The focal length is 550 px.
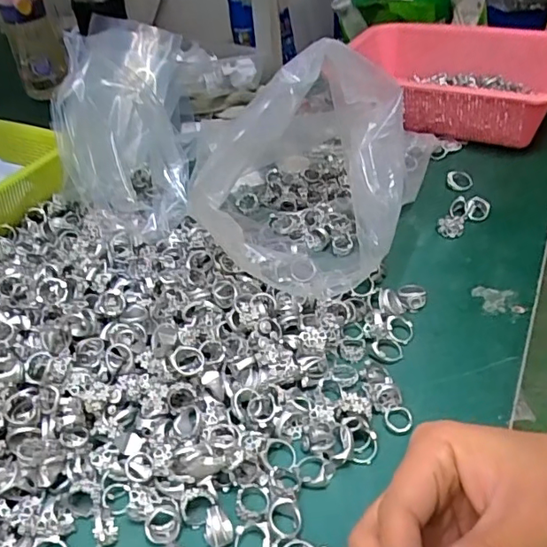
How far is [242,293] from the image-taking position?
18.69 inches

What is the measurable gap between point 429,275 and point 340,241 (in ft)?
0.32

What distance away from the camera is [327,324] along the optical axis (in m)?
0.46

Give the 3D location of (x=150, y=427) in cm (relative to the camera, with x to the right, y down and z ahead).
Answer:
(-9.0, 11.2, 40.4)

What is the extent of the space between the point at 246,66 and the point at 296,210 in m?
0.33

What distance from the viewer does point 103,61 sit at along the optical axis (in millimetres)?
483

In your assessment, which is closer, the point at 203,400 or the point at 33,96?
the point at 203,400

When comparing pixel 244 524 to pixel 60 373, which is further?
pixel 60 373

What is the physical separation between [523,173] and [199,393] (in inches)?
18.26

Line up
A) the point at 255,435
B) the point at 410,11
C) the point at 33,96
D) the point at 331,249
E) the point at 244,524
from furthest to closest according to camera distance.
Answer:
1. the point at 410,11
2. the point at 33,96
3. the point at 331,249
4. the point at 255,435
5. the point at 244,524

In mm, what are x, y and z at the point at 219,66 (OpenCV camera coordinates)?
(-77, -299, 803)

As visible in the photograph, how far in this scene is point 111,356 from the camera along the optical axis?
0.43 metres

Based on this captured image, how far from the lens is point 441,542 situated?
0.23m

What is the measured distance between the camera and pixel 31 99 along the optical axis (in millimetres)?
894

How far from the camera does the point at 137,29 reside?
2.107ft

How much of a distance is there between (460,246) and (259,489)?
32.8 cm

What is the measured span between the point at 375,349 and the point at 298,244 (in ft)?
0.49

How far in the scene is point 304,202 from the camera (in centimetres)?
62.9

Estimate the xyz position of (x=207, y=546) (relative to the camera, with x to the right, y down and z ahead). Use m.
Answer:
(-0.042, 0.172, 0.349)

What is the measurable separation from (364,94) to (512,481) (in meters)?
0.37

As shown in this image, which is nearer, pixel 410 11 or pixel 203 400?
pixel 203 400

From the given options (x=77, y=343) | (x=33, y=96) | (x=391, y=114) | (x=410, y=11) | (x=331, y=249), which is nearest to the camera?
(x=77, y=343)

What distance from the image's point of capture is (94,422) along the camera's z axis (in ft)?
1.33
